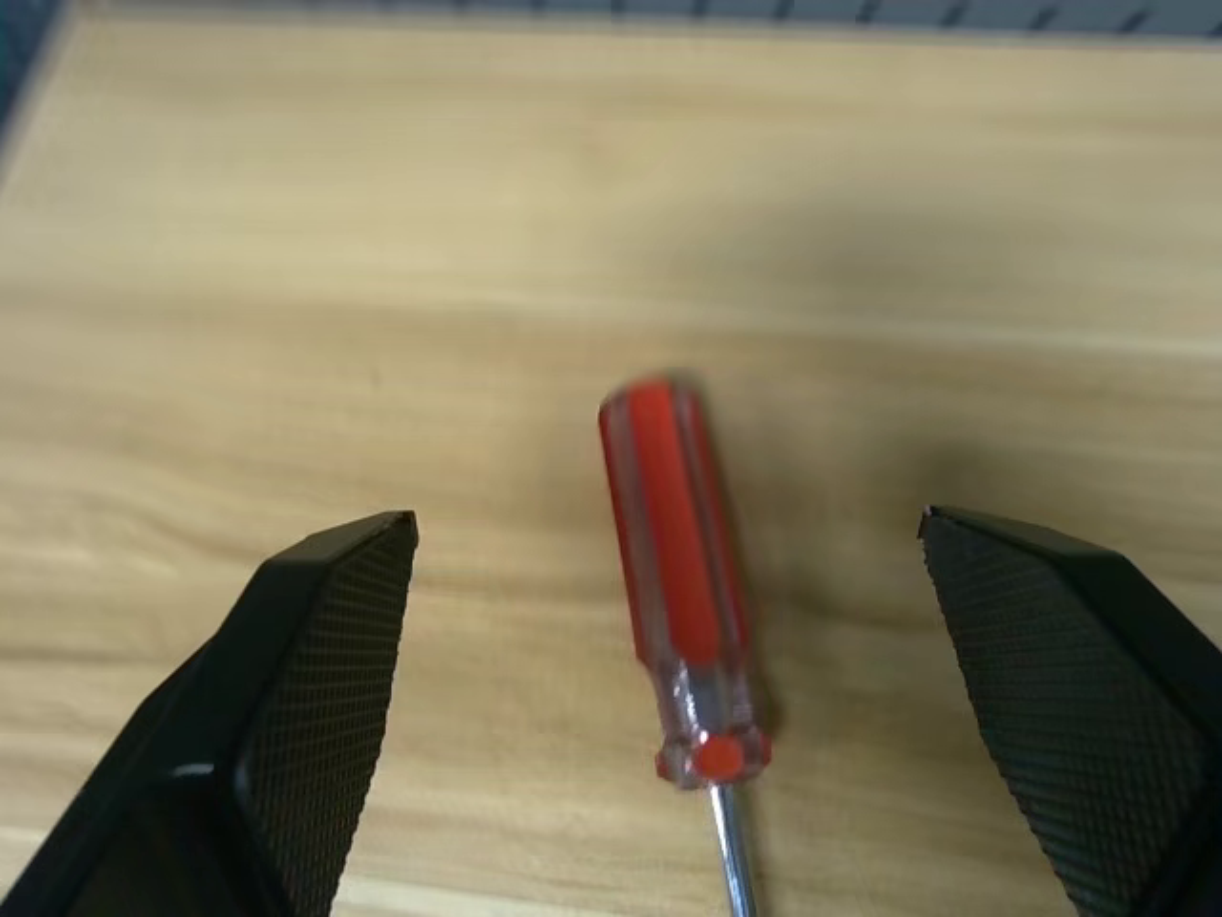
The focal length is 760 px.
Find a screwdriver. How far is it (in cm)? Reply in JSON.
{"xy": [680, 602], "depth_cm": 15.2}
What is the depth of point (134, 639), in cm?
18.0
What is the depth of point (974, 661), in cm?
9.0
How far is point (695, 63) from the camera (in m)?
0.225
